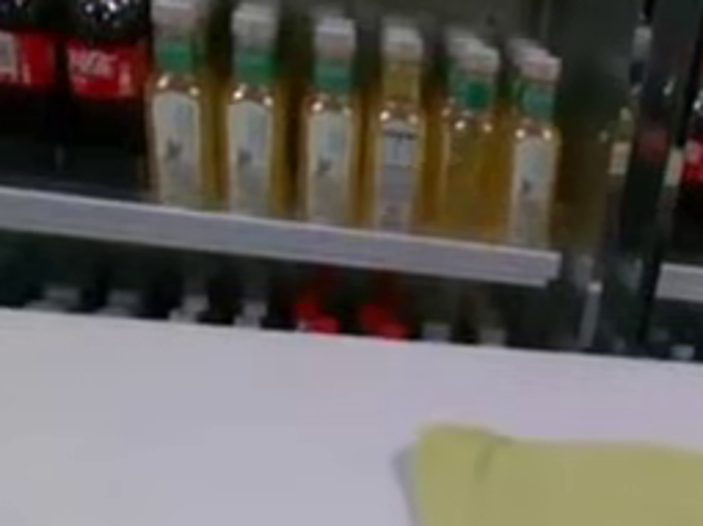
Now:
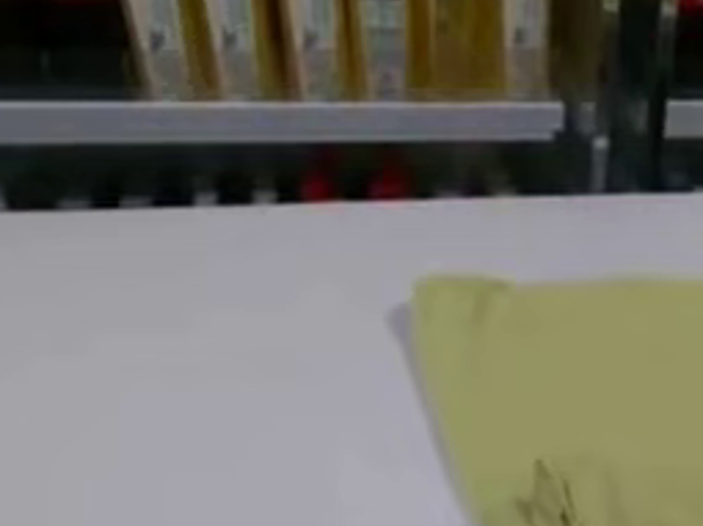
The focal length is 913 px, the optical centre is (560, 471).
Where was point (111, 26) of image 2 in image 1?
[131, 132]
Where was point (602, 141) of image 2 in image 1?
[595, 291]
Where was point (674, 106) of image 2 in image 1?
[667, 269]
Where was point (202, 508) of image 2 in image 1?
out of view
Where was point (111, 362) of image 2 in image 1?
[98, 479]
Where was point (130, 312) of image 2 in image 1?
[123, 427]
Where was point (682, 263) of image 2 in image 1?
[684, 433]
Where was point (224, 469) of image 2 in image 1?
out of view
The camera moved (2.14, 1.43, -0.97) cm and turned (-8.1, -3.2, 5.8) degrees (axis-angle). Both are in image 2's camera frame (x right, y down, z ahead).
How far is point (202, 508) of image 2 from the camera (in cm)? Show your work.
Match in image 1: out of view, so can't triangulate
Depth by eye ~ 28.7 cm
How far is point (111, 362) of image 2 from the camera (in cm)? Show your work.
Match in image 1: (98, 479)
Lens distortion: small
Corrected for the turn = (98, 479) rotated by (8.1, 3.2, -5.8) degrees = (155, 394)
Disparity in x = 155 - 111 = 44 px
Pixels from centre = 155 - 560 = -405 px
Depth = (focal length * move right - pixels from centre * move ahead) / disparity = (913 * 2.14 - (-405) * (-0.97)) / 44 = (1953.82 - 392.85) / 44 = 1560.97 / 44 = 35.5 cm
